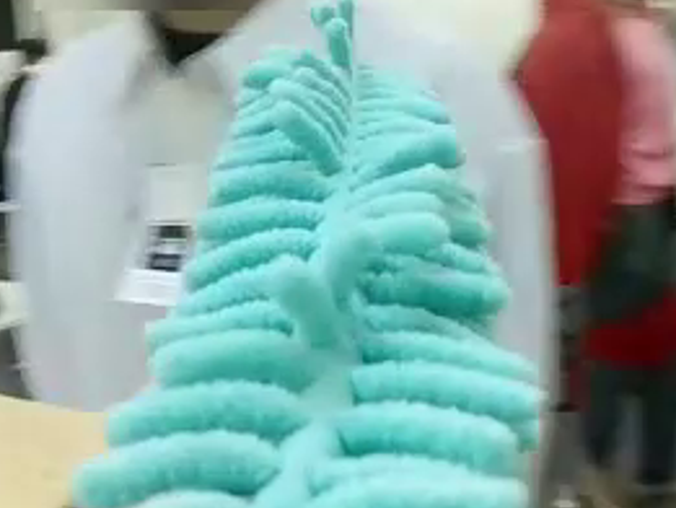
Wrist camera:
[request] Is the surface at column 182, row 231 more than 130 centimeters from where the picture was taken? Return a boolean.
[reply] False
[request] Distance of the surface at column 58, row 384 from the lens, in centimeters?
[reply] 79.8 centimeters
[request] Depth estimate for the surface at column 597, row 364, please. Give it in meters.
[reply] 2.389 meters
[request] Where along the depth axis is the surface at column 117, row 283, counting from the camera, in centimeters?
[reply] 71.7 centimeters
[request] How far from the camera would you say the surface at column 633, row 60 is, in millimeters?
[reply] 2238 millimeters
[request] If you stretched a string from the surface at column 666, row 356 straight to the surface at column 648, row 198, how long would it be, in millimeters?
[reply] 445 millimeters
